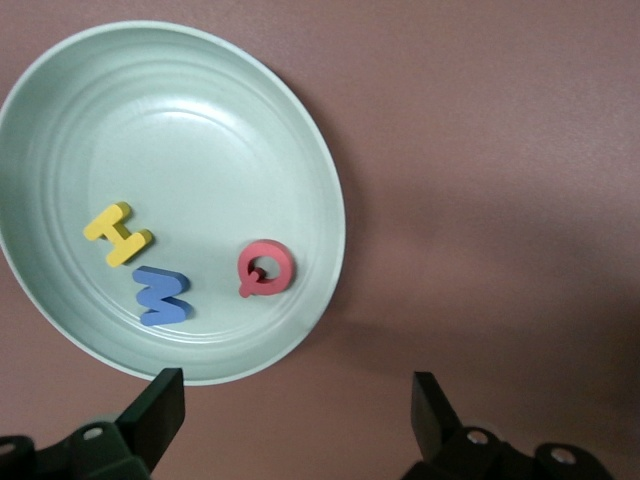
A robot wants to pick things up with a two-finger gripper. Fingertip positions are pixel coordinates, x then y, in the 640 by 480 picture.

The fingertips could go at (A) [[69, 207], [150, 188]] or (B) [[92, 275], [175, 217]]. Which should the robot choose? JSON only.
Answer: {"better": "B", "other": "slips"}

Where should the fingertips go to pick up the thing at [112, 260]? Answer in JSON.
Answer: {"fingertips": [[92, 257], [150, 208]]}

